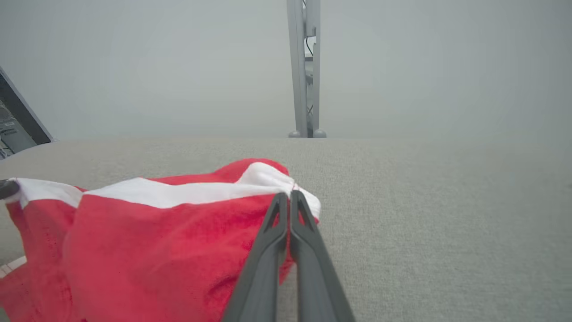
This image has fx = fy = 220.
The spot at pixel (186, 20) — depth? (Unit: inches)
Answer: about 21.3 inches
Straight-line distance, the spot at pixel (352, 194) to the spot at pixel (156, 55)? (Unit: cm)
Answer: about 67.1 centimetres
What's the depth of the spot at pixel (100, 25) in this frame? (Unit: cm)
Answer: about 57.3 centimetres
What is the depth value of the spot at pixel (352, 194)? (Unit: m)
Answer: about 0.251 metres
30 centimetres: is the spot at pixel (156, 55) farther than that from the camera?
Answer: yes
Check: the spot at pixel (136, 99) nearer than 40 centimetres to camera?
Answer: no
